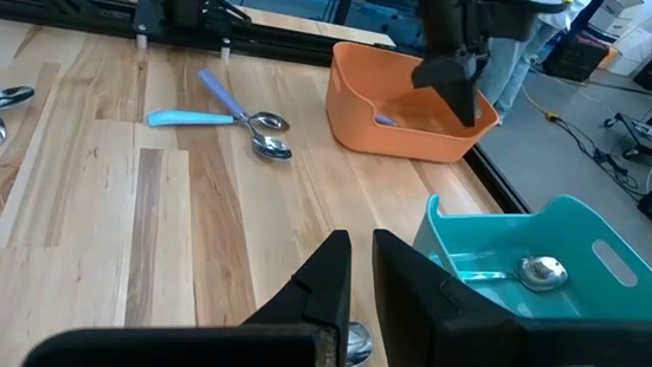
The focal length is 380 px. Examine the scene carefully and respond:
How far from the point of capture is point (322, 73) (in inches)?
23.34

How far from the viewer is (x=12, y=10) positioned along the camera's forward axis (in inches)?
17.58

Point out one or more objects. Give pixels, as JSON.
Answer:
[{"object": "purple-handled spoon", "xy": [385, 118]}]

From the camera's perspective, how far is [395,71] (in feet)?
1.763

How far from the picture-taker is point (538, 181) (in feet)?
7.567

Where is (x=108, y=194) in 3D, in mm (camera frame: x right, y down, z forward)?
(-182, 9, 319)

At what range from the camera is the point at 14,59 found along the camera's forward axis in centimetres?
40.5

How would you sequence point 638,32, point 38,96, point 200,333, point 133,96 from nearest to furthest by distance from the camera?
point 200,333 < point 38,96 < point 133,96 < point 638,32

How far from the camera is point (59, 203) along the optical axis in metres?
0.300

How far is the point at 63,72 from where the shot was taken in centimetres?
41.4

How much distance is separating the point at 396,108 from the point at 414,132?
0.434 ft

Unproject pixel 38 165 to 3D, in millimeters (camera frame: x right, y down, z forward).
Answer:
(-242, -15, 319)

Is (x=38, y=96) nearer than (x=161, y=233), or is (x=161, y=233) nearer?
(x=161, y=233)

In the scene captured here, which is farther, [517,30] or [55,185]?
[517,30]

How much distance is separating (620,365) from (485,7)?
415mm

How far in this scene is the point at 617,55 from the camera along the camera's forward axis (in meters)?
4.549

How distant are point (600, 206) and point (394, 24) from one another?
2094 mm

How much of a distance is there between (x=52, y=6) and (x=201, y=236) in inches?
14.64
